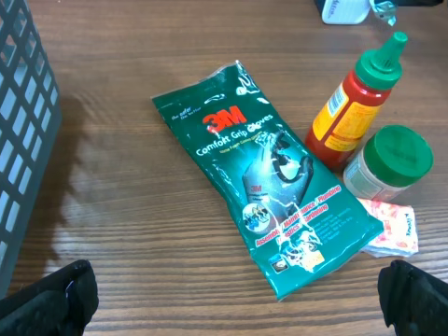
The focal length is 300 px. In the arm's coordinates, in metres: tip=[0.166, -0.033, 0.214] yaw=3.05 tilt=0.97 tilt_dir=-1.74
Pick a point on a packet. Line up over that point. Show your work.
Packet: at (307, 227)
Spot straight below the gripper: (213, 317)
Error right in the image ≈ 0.094 m
Error up in the image ≈ 0.086 m
Image right, in the arm's axes = (cos(yaw), sin(yaw)) = (cos(3.05), sin(3.05)) = (-0.996, 0.091)
Image up, in the arm's axes = (-sin(yaw), cos(yaw)) = (-0.091, -0.996)
Move = error right · image right + error up · image up = 0.094 · (-0.996, 0.091) + 0.086 · (-0.091, -0.996) = (-0.101, -0.077) m
New position = tip + move = (0.166, -0.033) + (-0.101, -0.077) = (0.065, -0.110) m
Length of the move = √((-0.101)² + (-0.077)²) = 0.127 m
Lined up already (within 0.02 m)? 0.127 ≥ 0.02, so no
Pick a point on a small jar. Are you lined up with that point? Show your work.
Small jar: at (394, 160)
Spot straight below the gripper: (213, 317)
Error right in the image ≈ 0.175 m
Error up in the image ≈ 0.143 m
Image right, in the arm's axes = (cos(yaw), sin(yaw)) = (cos(3.05), sin(3.05)) = (-0.996, 0.091)
Image up, in the arm's axes = (-sin(yaw), cos(yaw)) = (-0.091, -0.996)
Move = error right · image right + error up · image up = 0.175 · (-0.996, 0.091) + 0.143 · (-0.091, -0.996) = (-0.187, -0.127) m
New position = tip + move = (0.166, -0.033) + (-0.187, -0.127) = (-0.021, -0.160) m
Length of the move = √((-0.187)² + (-0.127)²) = 0.226 m
Lined up (within 0.02 m)? 0.226 ≥ 0.02, so no
